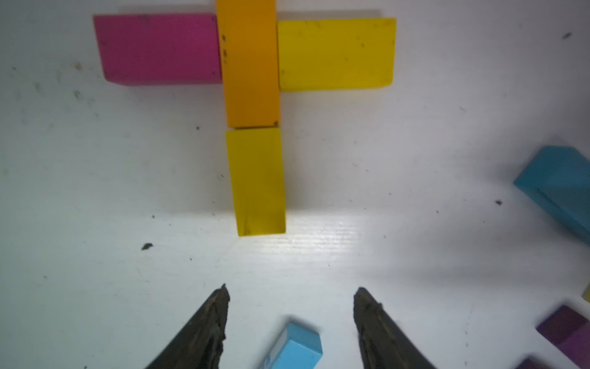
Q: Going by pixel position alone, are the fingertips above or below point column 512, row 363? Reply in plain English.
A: The fingertips appear above point column 512, row 363 in the camera image.
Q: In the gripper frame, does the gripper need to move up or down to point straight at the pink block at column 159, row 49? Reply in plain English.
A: In the tool frame, the vertical direction toward the pink block at column 159, row 49 is up.
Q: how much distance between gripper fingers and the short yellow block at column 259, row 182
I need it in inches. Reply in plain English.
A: From the fingertips, the distance to the short yellow block at column 259, row 182 comes to 2.3 in.
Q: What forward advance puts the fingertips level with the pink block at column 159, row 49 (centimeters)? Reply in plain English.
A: The forward offset of the pink block at column 159, row 49 from the gripper's fingertips along the gripper's pointing direction is 6.0 cm.
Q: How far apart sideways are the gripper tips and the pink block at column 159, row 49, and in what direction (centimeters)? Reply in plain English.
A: The left-right offset of the pink block at column 159, row 49 with respect to the end effector is 6.7 cm left.
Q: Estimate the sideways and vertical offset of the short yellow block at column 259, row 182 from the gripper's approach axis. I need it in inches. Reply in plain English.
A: Aligning the claw with the short yellow block at column 259, row 182 in gripper coordinates takes 0.8 in left and 1.3 in up.
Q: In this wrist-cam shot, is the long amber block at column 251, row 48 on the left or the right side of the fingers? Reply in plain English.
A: In this image, the long amber block at column 251, row 48 sits on the gripper's left.
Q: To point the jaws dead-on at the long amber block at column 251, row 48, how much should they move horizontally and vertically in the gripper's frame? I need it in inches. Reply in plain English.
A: Aligning the claw with the long amber block at column 251, row 48 in the tool frame takes 0.8 in left and 3.8 in up.
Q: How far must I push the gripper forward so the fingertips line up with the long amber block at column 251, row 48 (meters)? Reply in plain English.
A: The remaining forward travel before the fingers are even with the long amber block at column 251, row 48 is 0.061 m.
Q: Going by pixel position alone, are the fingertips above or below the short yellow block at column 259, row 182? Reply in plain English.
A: The fingertips appear below the short yellow block at column 259, row 182 in the photo.
